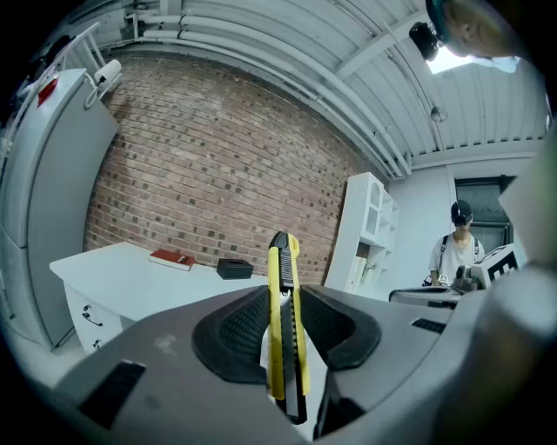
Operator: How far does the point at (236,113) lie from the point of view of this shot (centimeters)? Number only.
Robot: 84.2
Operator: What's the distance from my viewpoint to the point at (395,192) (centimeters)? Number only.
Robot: 182.9
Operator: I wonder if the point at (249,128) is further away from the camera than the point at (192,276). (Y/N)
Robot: Y.
